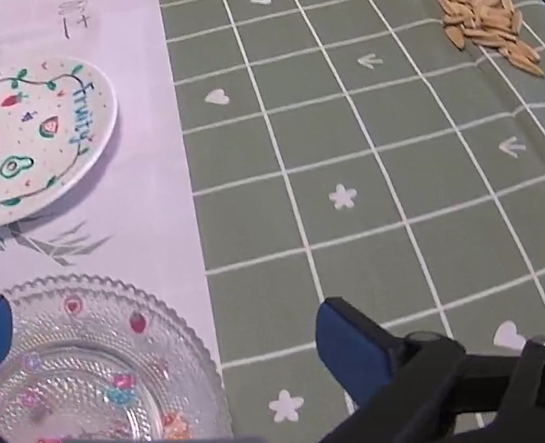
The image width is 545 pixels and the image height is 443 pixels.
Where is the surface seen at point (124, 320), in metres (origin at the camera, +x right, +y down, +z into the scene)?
(-0.064, 0.044, 0.238)

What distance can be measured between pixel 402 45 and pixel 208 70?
0.126 m

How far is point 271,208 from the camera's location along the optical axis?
0.277m

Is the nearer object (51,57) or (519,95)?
(519,95)

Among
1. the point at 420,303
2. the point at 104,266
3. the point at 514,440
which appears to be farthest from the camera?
the point at 104,266

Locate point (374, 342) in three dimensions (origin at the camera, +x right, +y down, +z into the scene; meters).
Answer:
(0.021, 0.025, 0.112)

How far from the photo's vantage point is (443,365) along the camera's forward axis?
8.9 cm

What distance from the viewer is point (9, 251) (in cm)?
27.4

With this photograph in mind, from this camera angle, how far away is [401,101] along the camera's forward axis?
0.311 meters

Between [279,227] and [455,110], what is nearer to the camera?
[279,227]

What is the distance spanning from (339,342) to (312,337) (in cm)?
11.3

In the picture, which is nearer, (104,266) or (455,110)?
(104,266)

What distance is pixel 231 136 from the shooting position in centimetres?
30.8

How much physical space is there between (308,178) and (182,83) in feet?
0.369

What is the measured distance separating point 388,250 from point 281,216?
0.055 meters

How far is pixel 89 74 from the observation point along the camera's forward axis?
0.337 metres

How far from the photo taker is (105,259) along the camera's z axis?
0.267m

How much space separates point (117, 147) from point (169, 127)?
0.033m

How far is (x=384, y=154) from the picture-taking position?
0.289m

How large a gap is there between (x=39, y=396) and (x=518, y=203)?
0.802ft

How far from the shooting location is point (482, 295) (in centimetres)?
23.8

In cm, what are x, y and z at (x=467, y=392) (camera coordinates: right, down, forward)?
(3.5, 3.0, 9.1)

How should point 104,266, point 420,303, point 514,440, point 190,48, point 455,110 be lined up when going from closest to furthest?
point 514,440 < point 420,303 < point 104,266 < point 455,110 < point 190,48
